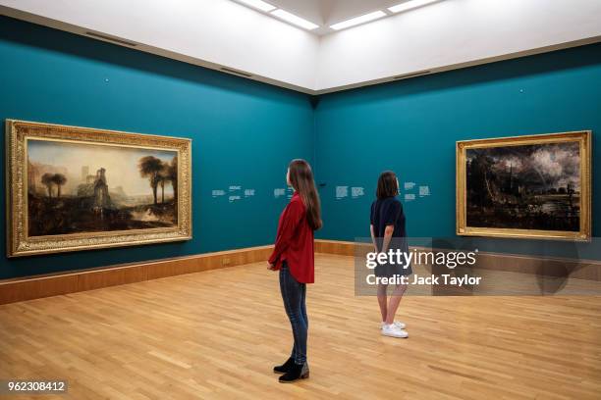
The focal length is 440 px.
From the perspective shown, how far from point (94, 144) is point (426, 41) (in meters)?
9.12

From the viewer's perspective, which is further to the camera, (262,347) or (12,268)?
(12,268)

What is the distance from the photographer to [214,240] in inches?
492

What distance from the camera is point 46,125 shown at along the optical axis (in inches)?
352

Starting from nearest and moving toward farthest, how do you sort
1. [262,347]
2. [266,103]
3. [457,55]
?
1. [262,347]
2. [457,55]
3. [266,103]

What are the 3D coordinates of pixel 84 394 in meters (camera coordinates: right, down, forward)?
(-2.16, 1.95, 4.39)

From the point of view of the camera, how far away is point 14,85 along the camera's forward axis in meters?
8.66

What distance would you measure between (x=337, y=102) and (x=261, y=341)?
10795mm

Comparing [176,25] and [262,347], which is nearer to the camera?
[262,347]

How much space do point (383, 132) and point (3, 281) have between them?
35.2 feet

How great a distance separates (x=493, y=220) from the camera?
11.6m

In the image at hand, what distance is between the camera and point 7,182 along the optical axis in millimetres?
8445

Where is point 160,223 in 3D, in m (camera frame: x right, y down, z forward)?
(-3.52, 0.58, 11.02)

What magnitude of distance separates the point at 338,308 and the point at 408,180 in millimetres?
6690

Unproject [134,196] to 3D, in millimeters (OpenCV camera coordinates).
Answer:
(-3972, -82, 10445)

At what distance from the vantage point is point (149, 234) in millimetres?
10766

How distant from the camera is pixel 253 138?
13.7m

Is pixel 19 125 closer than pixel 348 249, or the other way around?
pixel 19 125

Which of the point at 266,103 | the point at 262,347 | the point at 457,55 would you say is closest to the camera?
the point at 262,347

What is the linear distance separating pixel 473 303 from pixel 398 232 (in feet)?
10.7

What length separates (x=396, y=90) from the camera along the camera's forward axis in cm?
1370

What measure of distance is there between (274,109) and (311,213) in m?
10.4

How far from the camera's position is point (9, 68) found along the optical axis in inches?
338
